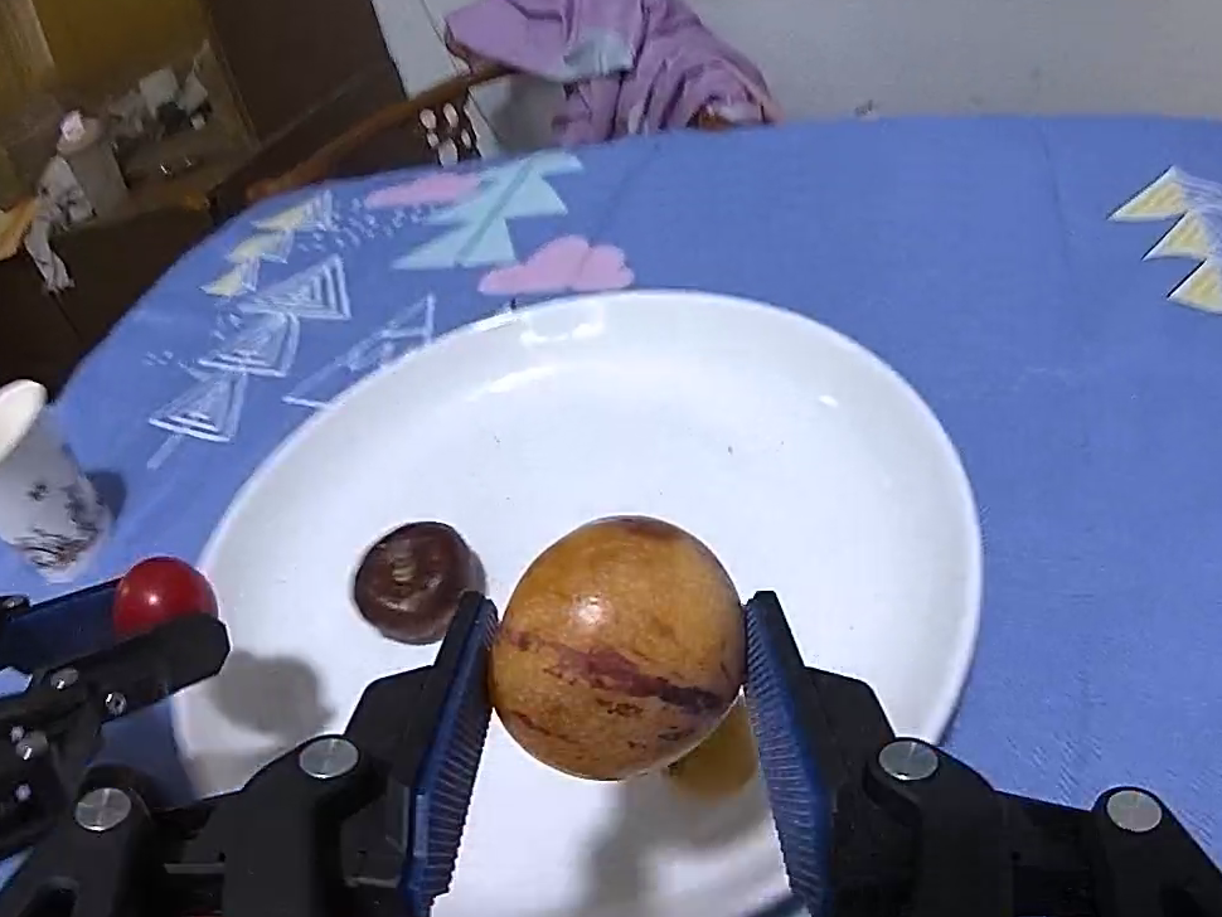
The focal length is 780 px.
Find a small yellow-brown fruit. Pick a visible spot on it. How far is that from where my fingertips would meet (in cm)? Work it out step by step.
Where the fingertips would meet: pixel (629, 631), depth ≈ 12.9 cm
Small yellow-brown fruit: pixel (620, 635), depth ≈ 10.2 cm
Forward = object depth - fingertip depth = 10.2 - 12.9 = -2.7 cm
Right of the fingertips ≈ -0.1 cm
Down from the fingertips ≈ -0.7 cm
Total distance = sqrt(forward^2 + right^2 + down^2) = sqrt((-2.7)^2 + (-0.1)^2 + (-0.7)^2) = 2.8 cm
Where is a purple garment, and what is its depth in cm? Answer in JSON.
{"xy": [634, 61], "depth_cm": 93.8}
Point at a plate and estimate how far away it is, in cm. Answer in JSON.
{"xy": [746, 425], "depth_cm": 28.4}
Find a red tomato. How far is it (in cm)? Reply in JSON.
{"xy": [165, 590], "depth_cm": 17.7}
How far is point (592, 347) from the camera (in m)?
0.321
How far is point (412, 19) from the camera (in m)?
1.288
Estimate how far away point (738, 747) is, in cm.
17.8
